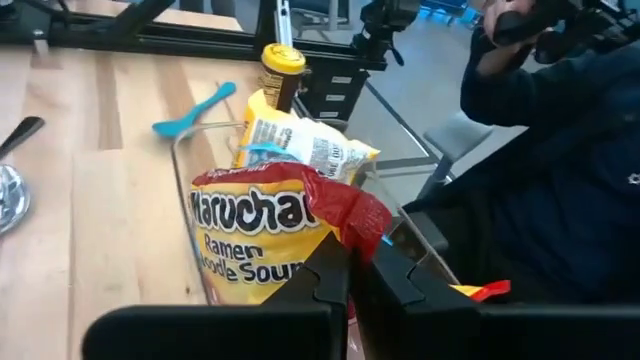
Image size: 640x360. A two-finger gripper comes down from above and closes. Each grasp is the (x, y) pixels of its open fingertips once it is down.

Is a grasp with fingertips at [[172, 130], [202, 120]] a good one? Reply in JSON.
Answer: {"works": false, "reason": "finger_hits_object"}

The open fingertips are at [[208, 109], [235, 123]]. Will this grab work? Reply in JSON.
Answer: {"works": false, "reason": "misses"}

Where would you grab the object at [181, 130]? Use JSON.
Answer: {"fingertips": [[173, 117], [202, 132]]}

